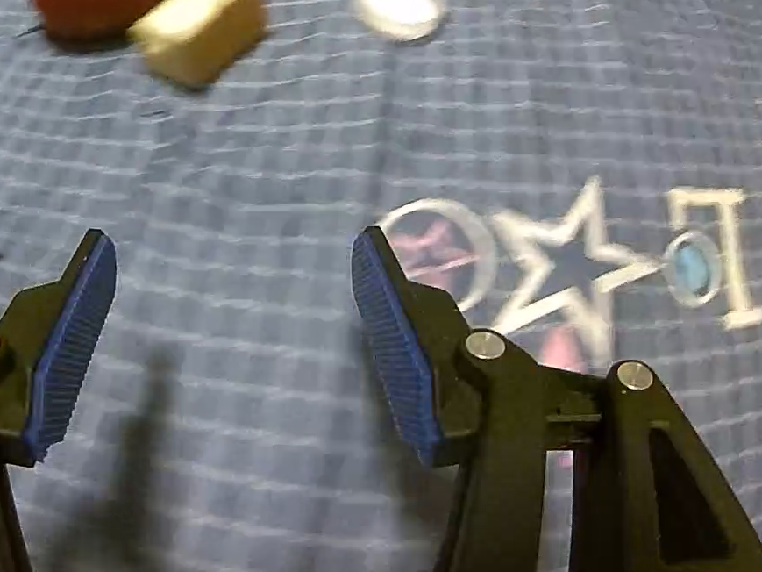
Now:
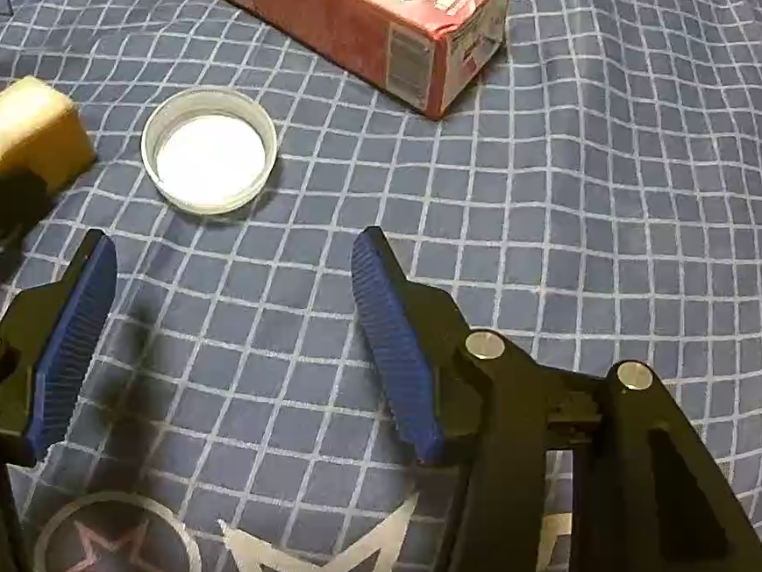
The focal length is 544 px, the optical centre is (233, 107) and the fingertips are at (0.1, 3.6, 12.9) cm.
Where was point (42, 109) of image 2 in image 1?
out of view
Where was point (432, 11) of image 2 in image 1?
out of view
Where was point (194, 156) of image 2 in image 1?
[389, 5]
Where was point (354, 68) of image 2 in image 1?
out of view
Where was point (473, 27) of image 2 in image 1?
out of view
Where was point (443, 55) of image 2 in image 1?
out of view
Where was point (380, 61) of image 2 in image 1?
out of view
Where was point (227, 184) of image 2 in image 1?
[407, 18]
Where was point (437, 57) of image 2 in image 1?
out of view
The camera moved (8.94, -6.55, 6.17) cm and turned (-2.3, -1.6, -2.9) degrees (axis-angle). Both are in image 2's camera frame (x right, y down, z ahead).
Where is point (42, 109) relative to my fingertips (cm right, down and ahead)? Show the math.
Match in image 1: out of view, so can't triangulate
Depth ≈ 16.2 cm
Right of the camera ≈ -6.0 cm
Down from the camera ≈ 0.1 cm
From the fingertips = (right, down, depth) - fingertips = (-6.0, 0.1, 16.2) - (0.1, 3.6, 12.9) = (-6.1, -3.5, 3.3) cm
Is that point where the fingertips would close? no
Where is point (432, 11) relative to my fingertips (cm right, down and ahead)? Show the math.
Match in image 1: out of view, so can't triangulate
Depth ≈ 15.8 cm
Right of the camera ≈ 6.1 cm
Down from the camera ≈ -2.9 cm
From the fingertips = (right, down, depth) - fingertips = (6.1, -2.9, 15.8) - (0.1, 3.6, 12.9) = (6.0, -6.5, 2.9) cm
Is that point where the fingertips would close? no
